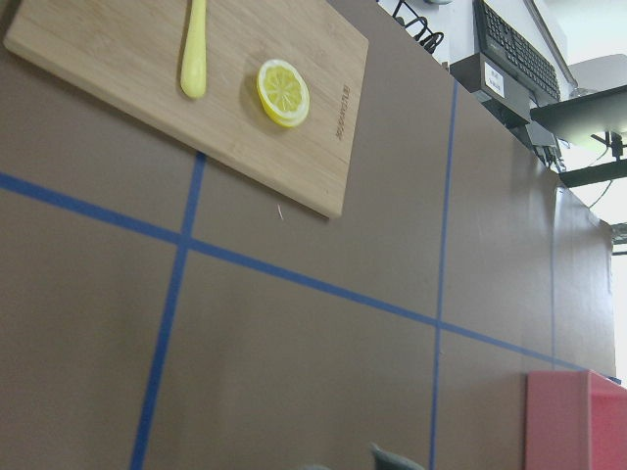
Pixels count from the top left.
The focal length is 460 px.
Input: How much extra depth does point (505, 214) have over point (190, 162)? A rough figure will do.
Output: Approximately 41 centimeters.
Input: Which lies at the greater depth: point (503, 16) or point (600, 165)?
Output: Point (503, 16).
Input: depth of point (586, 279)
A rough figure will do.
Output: I'd estimate 106 centimeters.
